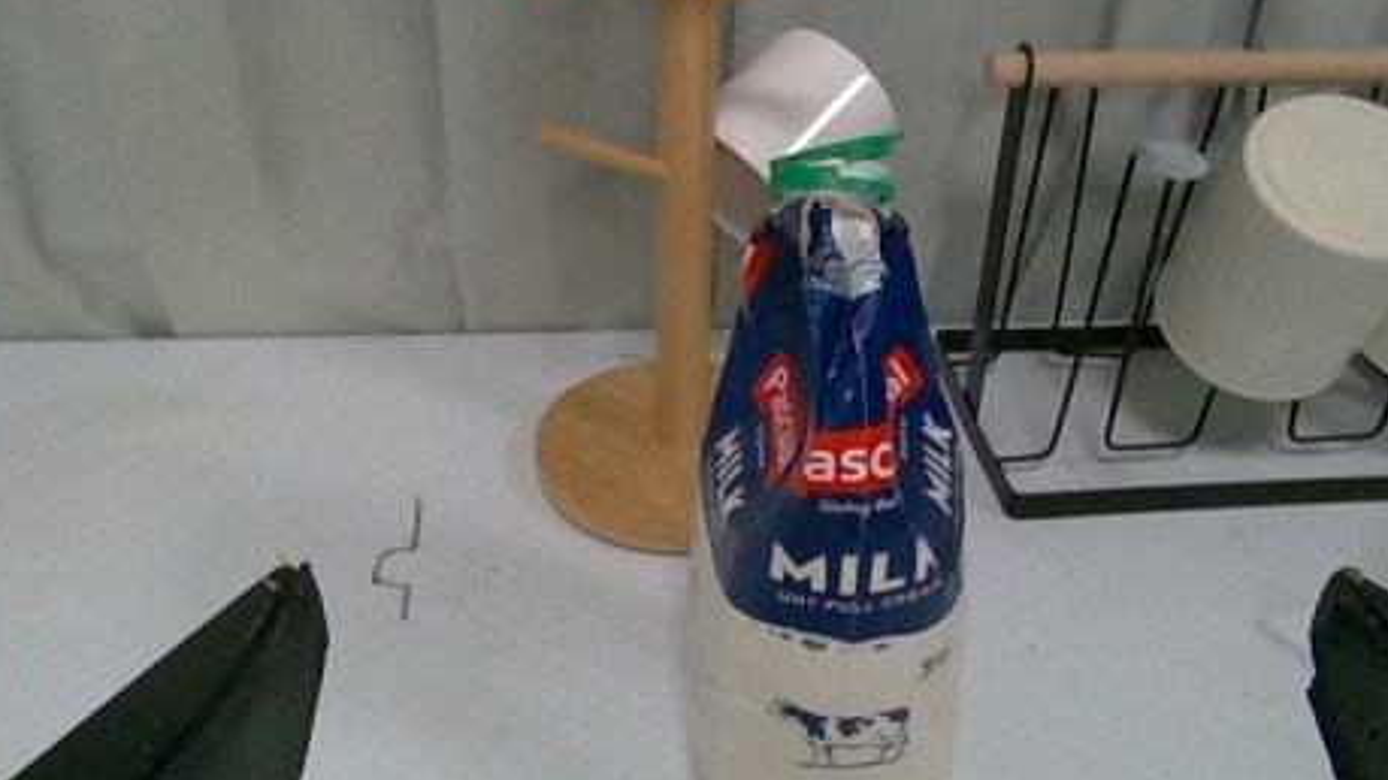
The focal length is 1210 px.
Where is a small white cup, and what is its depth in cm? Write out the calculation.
Pixel: (802, 95)
Opposite edges: (715, 172), (864, 63)
Apparent span = √((864 - 715)² + (172 - 63)²) = 185 px
Physical span ≈ 7.5 cm
Depth = focal length · physical span / apparent span = 1210 · 7.5 / 185 = 49.1 cm
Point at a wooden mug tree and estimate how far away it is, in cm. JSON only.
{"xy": [615, 448], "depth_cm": 51.7}
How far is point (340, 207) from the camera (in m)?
0.562
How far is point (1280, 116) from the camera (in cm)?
43.6
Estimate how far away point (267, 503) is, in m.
0.507
